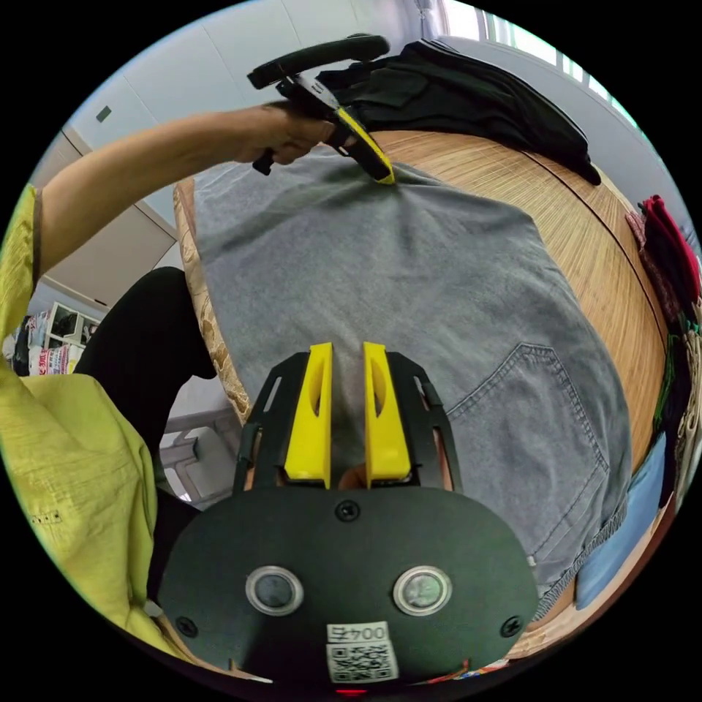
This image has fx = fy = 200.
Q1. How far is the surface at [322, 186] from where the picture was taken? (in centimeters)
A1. Approx. 21.6 centimeters.

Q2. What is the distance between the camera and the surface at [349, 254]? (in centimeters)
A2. Approx. 18.5 centimeters.

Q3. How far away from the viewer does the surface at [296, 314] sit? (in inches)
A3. Approx. 7.1 inches.

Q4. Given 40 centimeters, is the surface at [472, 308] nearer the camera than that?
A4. Yes.

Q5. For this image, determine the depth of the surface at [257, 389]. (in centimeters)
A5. Approx. 16.7 centimeters.

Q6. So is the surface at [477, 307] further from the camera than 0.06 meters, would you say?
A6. Yes.

